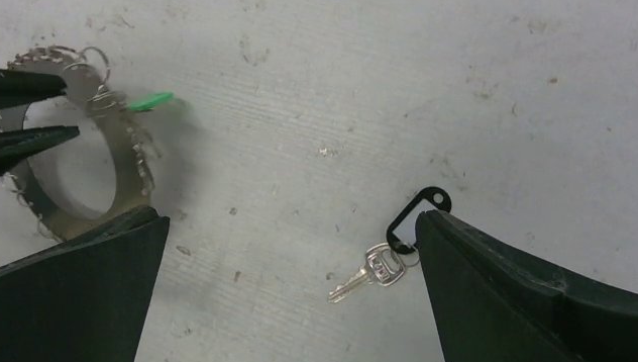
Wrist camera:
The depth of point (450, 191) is 28.0 cm.
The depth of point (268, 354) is 29.2 cm.
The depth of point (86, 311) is 9.1 cm.
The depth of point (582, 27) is 27.4 cm.
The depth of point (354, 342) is 28.4 cm.
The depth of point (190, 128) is 30.5 cm.
